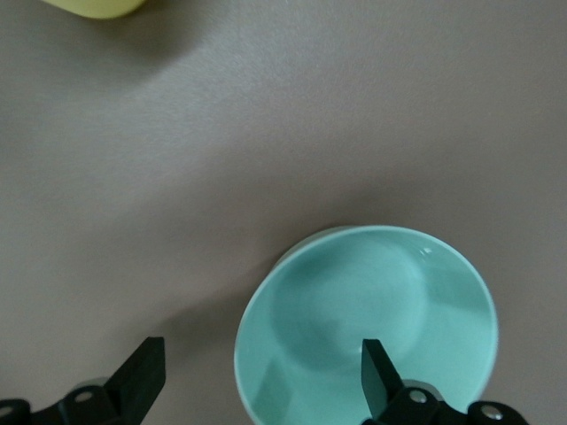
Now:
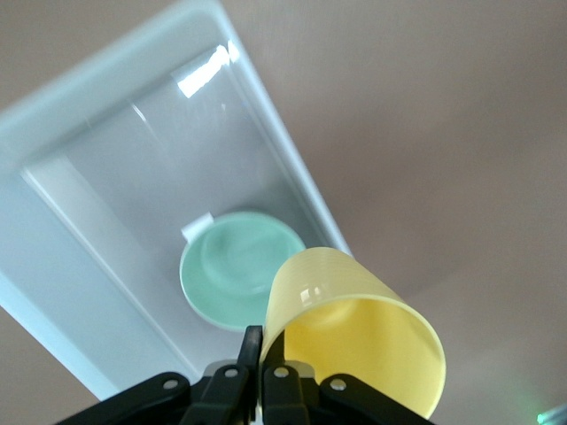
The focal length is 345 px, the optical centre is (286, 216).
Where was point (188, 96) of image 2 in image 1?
out of view
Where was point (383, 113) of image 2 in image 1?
[23, 129]
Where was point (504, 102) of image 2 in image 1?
[281, 114]
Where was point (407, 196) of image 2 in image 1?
[112, 291]
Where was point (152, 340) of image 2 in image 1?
out of view
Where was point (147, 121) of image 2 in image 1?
out of view
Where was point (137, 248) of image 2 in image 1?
out of view
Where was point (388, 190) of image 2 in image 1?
[69, 281]
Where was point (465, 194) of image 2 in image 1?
[233, 290]
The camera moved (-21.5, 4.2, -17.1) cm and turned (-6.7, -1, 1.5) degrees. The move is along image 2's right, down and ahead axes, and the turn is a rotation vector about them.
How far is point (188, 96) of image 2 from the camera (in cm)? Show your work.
Same point in image 1: out of view, so can't triangulate
Estimated depth ~ 30.5 cm
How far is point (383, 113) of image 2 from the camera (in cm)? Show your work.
Same point in image 1: (23, 129)
Lens distortion: small
Without the rotation = (23, 129) rotated by (6.7, 1, -1.5) degrees = (20, 93)
Shift in x = 20 - 383 = -363 px
Pixels from centre = 20 - 286 = -266 px
Depth = (focal length * move right - pixels from centre * move ahead) / shift = (345 * (-21.5) - (-266) * (-17.1)) / (-363) = (-7417.5 - 4548.6) / (-363) = -11966.1 / (-363) = 33.0 cm
